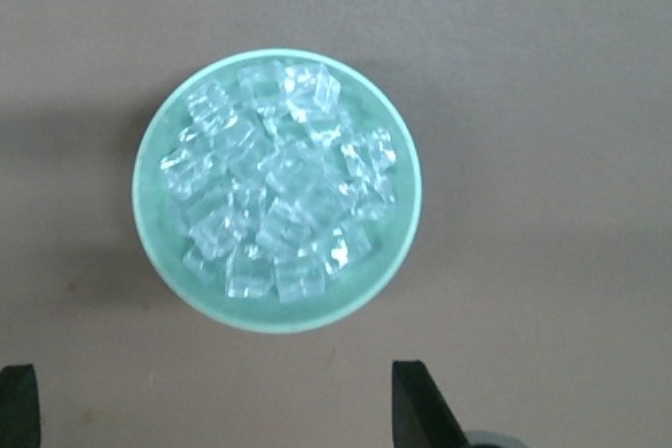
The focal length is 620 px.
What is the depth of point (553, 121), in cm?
33.6
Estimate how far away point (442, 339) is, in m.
0.353
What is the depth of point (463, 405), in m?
0.359
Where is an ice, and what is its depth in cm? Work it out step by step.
Pixel: (246, 280)
Edge pixels: (249, 244), (249, 296)
Size in pixels = 296 - 244 = 52 px
Actual size ≈ 2.5 cm
Distance from the camera = focal length × actual size / size in pixels = 620 × 2.5 / 52 = 29.8 cm
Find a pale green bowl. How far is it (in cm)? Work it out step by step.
Pixel: (365, 276)
Edge pixels: (176, 90), (377, 291)
Size in pixels = √((377 - 176)² + (291 - 90)²) = 284 px
Actual size ≈ 13.3 cm
Distance from the camera = focal length × actual size / size in pixels = 620 × 13.3 / 284 = 29.0 cm
